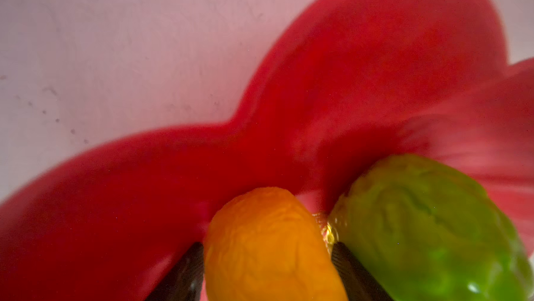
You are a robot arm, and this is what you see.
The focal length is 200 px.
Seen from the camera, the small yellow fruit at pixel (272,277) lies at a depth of 6.6 centimetres.
